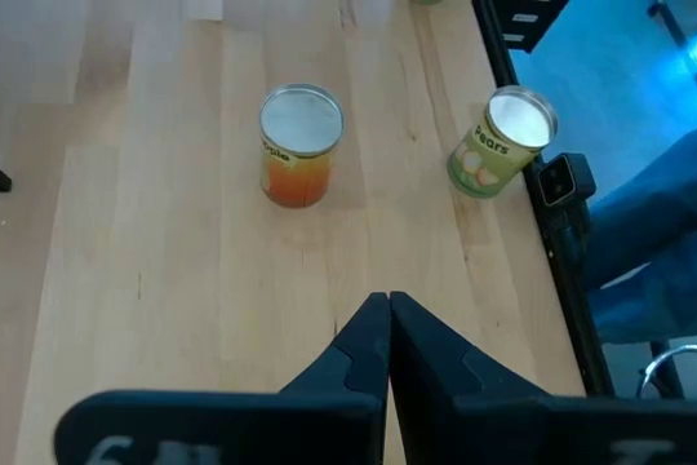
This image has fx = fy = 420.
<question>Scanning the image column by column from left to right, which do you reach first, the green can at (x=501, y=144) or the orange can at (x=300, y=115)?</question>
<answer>The orange can</answer>
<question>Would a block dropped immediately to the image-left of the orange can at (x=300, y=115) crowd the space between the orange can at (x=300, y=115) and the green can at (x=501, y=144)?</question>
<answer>No</answer>
